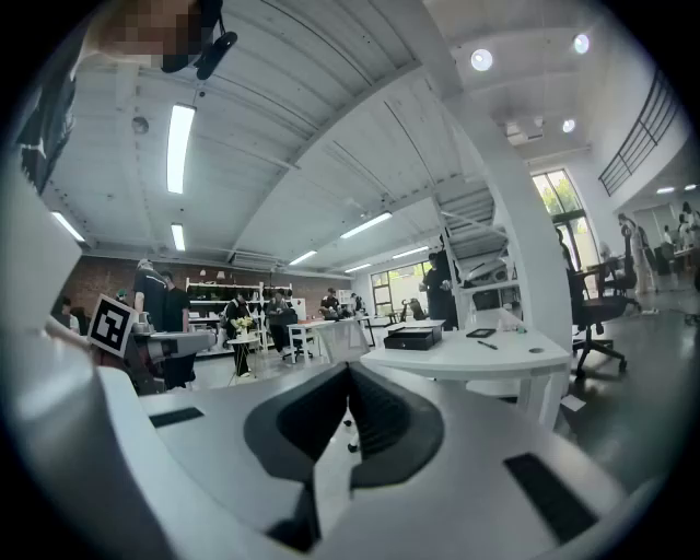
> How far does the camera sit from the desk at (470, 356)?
0.52 meters
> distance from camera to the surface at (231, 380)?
2.00 meters
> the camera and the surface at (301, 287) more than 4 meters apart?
yes
